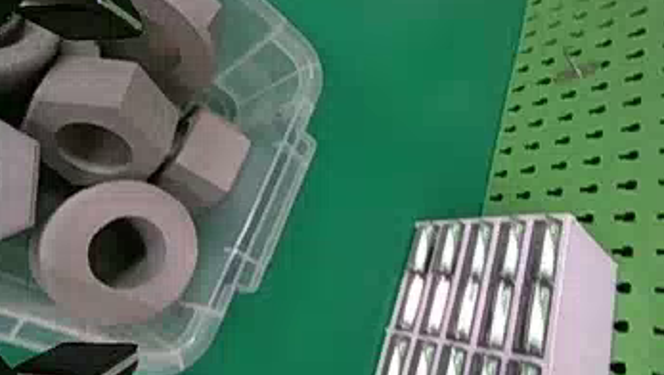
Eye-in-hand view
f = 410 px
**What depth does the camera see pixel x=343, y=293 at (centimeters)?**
Roughly 52.3 cm.

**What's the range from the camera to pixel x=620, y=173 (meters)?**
Roughly 0.583 m.

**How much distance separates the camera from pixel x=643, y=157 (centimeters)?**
Roughly 57.1 cm.

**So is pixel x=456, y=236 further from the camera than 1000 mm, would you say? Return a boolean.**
False

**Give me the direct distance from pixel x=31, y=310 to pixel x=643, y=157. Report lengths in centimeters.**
Roughly 70.6 cm.

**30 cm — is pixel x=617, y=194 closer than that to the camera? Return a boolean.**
False

